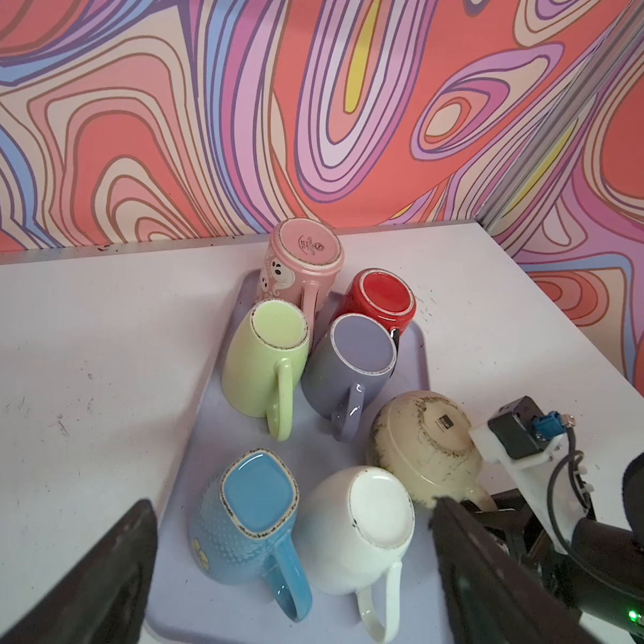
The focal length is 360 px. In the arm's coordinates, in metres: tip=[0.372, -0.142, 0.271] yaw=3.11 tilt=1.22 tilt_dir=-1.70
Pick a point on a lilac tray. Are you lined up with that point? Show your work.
Lilac tray: pixel (196, 609)
Going straight down, the gripper lands at: (203, 621)
Error right in the image ≈ -0.005 m
Error up in the image ≈ 0.007 m
Image right, in the arm's axes = (cos(yaw), sin(yaw)) = (cos(3.11), sin(3.11)) = (-1.000, 0.032)
Image up, in the arm's axes = (-sin(yaw), cos(yaw)) = (-0.032, -1.000)
Move = error right × image right + error up × image up = -0.005 × (-1.000, 0.032) + 0.007 × (-0.032, -1.000) = (0.005, -0.007) m
Target = tip + move = (0.372, -0.142) + (0.005, -0.007) = (0.377, -0.149) m
Length of the move = √(0.005² + (-0.007)²) = 0.009 m
Lined up (within 0.02 m)? 0.009 < 0.02, so yes
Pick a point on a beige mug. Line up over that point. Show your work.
Beige mug: pixel (422, 446)
Going straight down, the gripper lands at: (203, 621)
Error right in the image ≈ 0.167 m
Error up in the image ≈ 0.109 m
Image right, in the arm's axes = (cos(yaw), sin(yaw)) = (cos(3.11), sin(3.11)) = (-1.000, 0.032)
Image up, in the arm's axes = (-sin(yaw), cos(yaw)) = (-0.032, -1.000)
Move = error right × image right + error up × image up = 0.167 × (-1.000, 0.032) + 0.109 × (-0.032, -1.000) = (-0.170, -0.104) m
Target = tip + move = (0.372, -0.142) + (-0.170, -0.104) = (0.202, -0.246) m
Length of the move = √((-0.170)² + (-0.104)²) = 0.199 m
Already lined up (within 0.02 m)? 0.199 ≥ 0.02, so no
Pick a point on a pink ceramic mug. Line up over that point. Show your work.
Pink ceramic mug: pixel (304, 260)
Going straight down, the gripper lands at: (203, 621)
Error right in the image ≈ 0.051 m
Error up in the image ≈ 0.270 m
Image right, in the arm's axes = (cos(yaw), sin(yaw)) = (cos(3.11), sin(3.11)) = (-1.000, 0.032)
Image up, in the arm's axes = (-sin(yaw), cos(yaw)) = (-0.032, -1.000)
Move = error right × image right + error up × image up = 0.051 × (-1.000, 0.032) + 0.270 × (-0.032, -1.000) = (-0.060, -0.268) m
Target = tip + move = (0.372, -0.142) + (-0.060, -0.268) = (0.312, -0.410) m
Length of the move = √((-0.060)² + (-0.268)²) = 0.275 m
Already lined up (within 0.02 m)? 0.275 ≥ 0.02, so no
